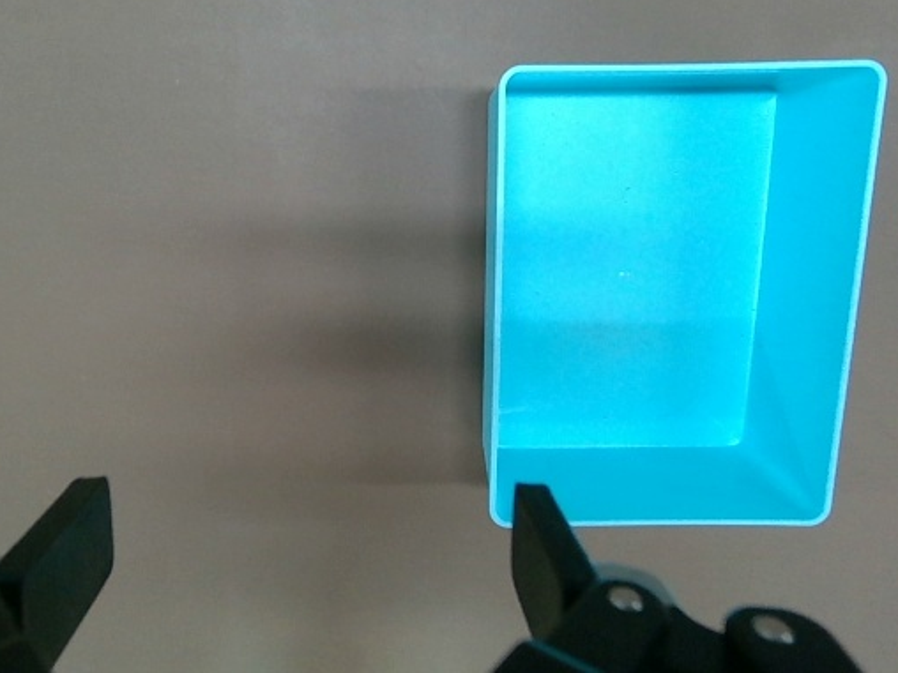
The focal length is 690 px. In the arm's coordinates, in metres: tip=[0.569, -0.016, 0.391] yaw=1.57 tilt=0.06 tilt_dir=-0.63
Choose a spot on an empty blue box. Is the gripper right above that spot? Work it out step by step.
Empty blue box: at (851, 320)
Spot straight below the gripper: (361, 247)
Error right in the image ≈ 0.325 m
Error up in the image ≈ -0.037 m
Image right, in the arm's axes = (cos(yaw), sin(yaw)) = (cos(1.57), sin(1.57)) = (0.001, 1.000)
Image up, in the arm's axes = (-sin(yaw), cos(yaw)) = (-1.000, 0.001)
Move = error right * image right + error up * image up = 0.325 * (0.001, 1.000) + (-0.037) * (-1.000, 0.001) = (0.037, 0.325) m
New position = tip + move = (0.569, -0.016) + (0.037, 0.325) = (0.606, 0.309) m
Distance to move = sqrt(0.037^2 + 0.325^2) = 0.327 m
Lined up (within 0.02 m)? 0.327 >= 0.02, so no
